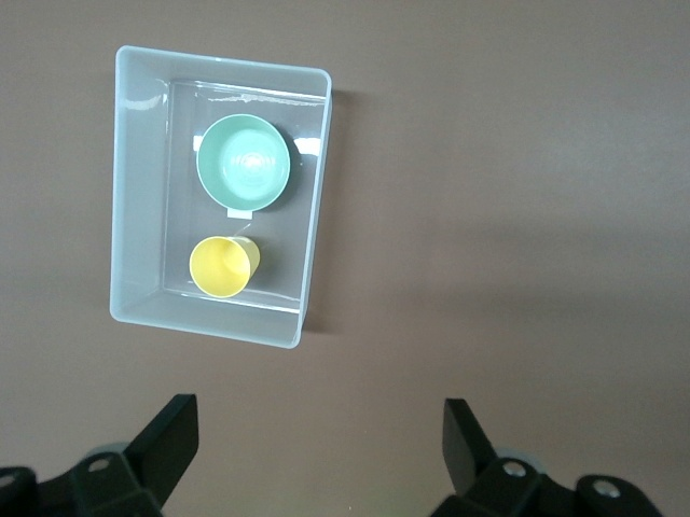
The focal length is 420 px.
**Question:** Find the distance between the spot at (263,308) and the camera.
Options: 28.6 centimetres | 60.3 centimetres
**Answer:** 60.3 centimetres

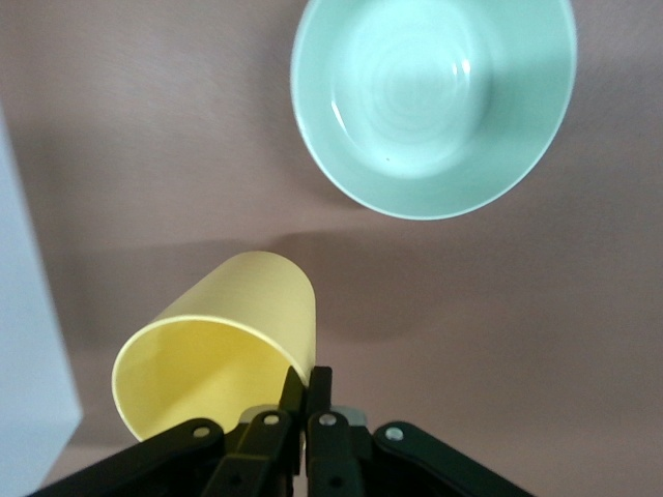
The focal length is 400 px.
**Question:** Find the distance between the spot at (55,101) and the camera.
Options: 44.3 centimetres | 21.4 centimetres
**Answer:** 21.4 centimetres

